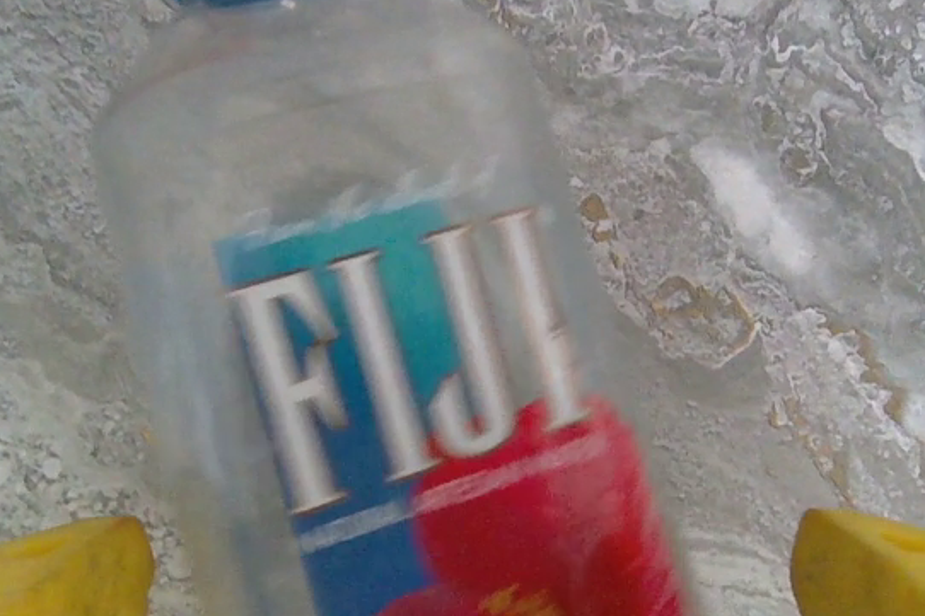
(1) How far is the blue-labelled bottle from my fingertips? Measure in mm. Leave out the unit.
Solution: 32
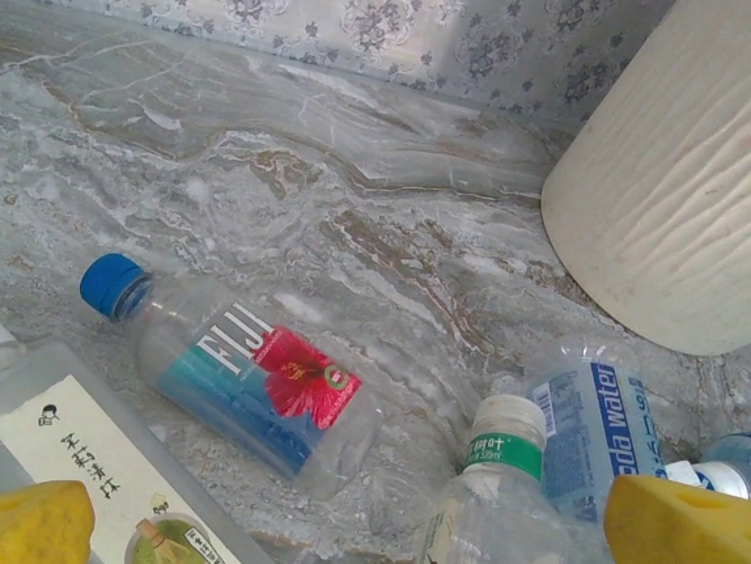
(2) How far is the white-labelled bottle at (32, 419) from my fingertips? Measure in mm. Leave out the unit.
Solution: 154
